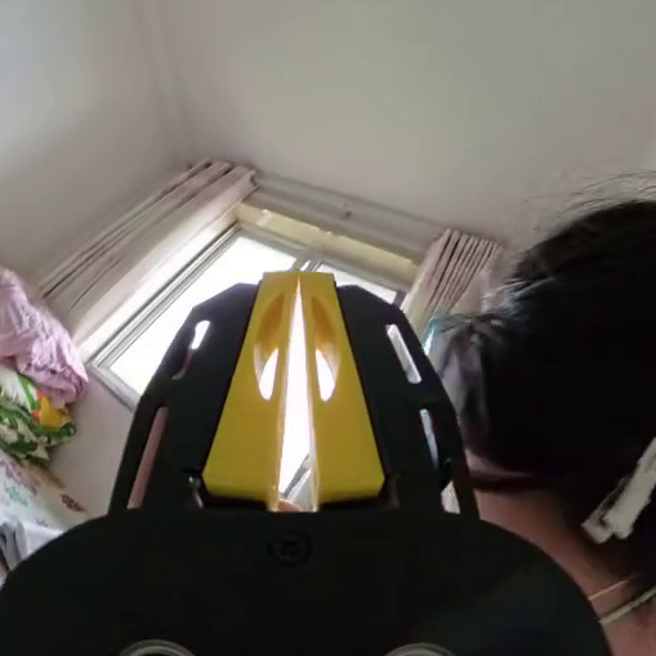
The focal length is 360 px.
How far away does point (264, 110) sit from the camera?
3.30 metres

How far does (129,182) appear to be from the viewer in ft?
12.47

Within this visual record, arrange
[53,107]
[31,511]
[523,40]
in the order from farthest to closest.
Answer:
[53,107] > [523,40] > [31,511]

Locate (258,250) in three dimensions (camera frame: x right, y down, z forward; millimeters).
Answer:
(-813, -893, 4132)

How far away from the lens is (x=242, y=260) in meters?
4.03

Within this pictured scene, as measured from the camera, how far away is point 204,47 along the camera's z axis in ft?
9.42

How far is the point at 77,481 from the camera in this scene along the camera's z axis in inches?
87.23

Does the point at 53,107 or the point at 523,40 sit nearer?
the point at 523,40

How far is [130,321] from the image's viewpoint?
3363 millimetres

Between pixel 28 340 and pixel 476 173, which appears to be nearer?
pixel 28 340

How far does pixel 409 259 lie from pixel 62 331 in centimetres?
332.7

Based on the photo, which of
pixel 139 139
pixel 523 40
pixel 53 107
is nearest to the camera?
pixel 523 40

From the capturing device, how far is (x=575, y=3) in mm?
1444

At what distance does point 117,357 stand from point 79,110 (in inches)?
103.04

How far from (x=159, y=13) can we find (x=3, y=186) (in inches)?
97.57

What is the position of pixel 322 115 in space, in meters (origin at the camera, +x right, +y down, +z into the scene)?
(-0.023, -2.006, 3.070)

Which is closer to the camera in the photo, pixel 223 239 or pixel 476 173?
pixel 476 173

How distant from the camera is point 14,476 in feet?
5.24

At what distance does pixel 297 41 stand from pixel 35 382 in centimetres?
347.1

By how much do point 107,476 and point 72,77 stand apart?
3658mm

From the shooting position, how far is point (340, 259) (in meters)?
4.04

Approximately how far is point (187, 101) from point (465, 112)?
125.38 inches

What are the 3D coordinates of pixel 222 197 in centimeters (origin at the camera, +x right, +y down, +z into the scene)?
(-119.5, -145.1, 381.2)
